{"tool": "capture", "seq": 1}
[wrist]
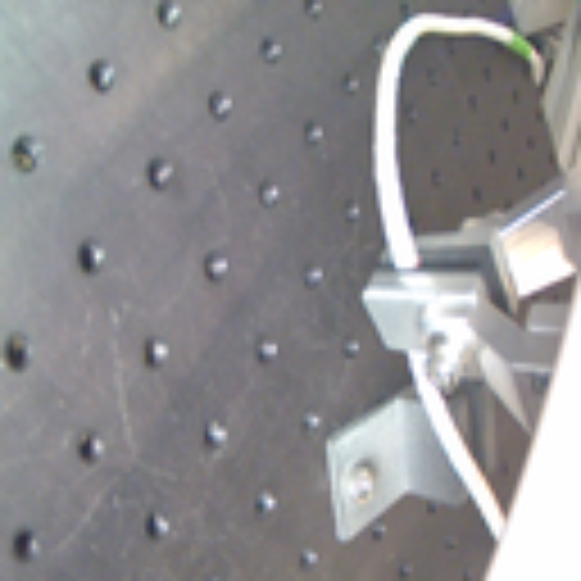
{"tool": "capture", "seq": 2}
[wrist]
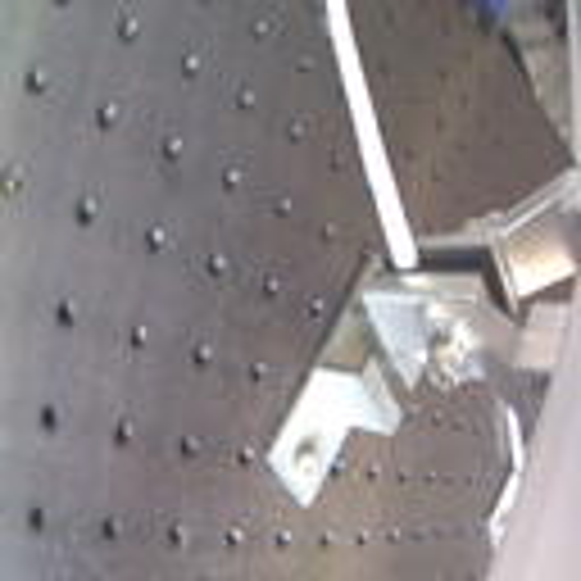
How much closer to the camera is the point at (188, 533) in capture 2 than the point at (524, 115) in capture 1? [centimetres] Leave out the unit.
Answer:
9.5
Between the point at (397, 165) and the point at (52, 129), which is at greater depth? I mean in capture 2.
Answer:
point at (397, 165)
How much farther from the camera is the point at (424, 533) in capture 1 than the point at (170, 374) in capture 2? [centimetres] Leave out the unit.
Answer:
2.9
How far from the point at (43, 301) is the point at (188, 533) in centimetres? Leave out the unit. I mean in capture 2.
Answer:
8.0
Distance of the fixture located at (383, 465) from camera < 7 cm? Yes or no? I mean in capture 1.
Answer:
no
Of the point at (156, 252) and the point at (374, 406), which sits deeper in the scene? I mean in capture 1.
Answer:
point at (374, 406)
